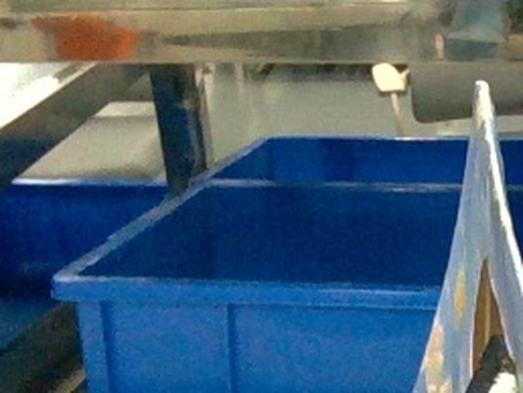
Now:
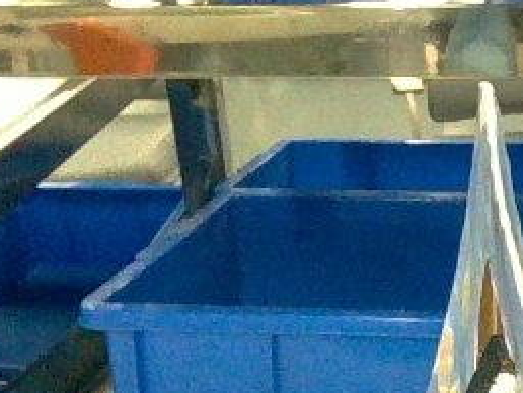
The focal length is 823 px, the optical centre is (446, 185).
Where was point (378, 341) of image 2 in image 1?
[325, 311]
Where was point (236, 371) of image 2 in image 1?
[195, 340]
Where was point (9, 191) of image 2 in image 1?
out of view
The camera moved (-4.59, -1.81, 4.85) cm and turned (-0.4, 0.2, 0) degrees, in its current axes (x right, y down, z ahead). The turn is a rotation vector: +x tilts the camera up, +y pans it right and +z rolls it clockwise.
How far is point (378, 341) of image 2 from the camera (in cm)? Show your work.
In image 1: (325, 311)
Lens distortion: small
With the camera's turn undone = (325, 311) rotated by (0.4, -0.2, 0) degrees = (322, 305)
Shift in x = 322 − 378 = -56 px
Pixels from centre = 322 − 446 = -124 px
Depth = (focal length × move right − pixels from centre × move ahead) / shift = (823 × (-4.59) − (-124) × 4.85) / (-56) = (-3777.57 − (-601.4)) / (-56) = -3176.17 / (-56) = 56.7 cm
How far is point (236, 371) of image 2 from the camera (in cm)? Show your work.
In image 1: (195, 340)
Lens distortion: small
With the camera's turn undone = (195, 340) rotated by (0.4, -0.2, 0) degrees = (192, 334)
Shift in x = 192 − 236 = -44 px
Pixels from centre = 192 − 446 = -254 px
Depth = (focal length × move right − pixels from centre × move ahead) / shift = (823 × (-4.59) − (-254) × 4.85) / (-44) = (-3777.57 − (-1231.9)) / (-44) = -2545.67 / (-44) = 57.9 cm
